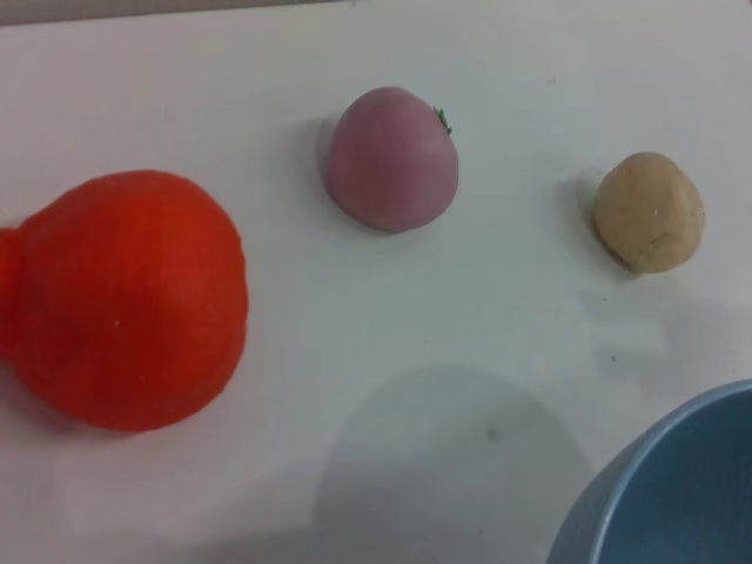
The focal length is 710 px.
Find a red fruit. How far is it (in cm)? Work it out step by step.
Position in the image: (123, 300)
Edge pixels: (124, 173), (124, 431)
Apparent size = 431 - 173 = 258 px
Real size ~ 8.1 cm
Distance from the camera = focal length * real size / apparent size = 710 * 8.1 / 258 = 22.3 cm
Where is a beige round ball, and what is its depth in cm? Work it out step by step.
Position in the image: (649, 212)
Edge pixels: (607, 173), (690, 256)
Apparent size = sqrt((690 - 607)**2 + (256 - 173)**2) = 117 px
Real size ~ 6.2 cm
Distance from the camera = focal length * real size / apparent size = 710 * 6.2 / 117 = 37.6 cm
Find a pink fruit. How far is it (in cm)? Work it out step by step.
Position in the image: (390, 159)
Edge pixels: (351, 103), (426, 224)
Apparent size = sqrt((426 - 351)**2 + (224 - 103)**2) = 142 px
Real size ~ 6.4 cm
Distance from the camera = focal length * real size / apparent size = 710 * 6.4 / 142 = 32.0 cm
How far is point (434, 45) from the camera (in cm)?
41.8
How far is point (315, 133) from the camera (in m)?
0.345
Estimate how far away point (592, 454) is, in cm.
32.8
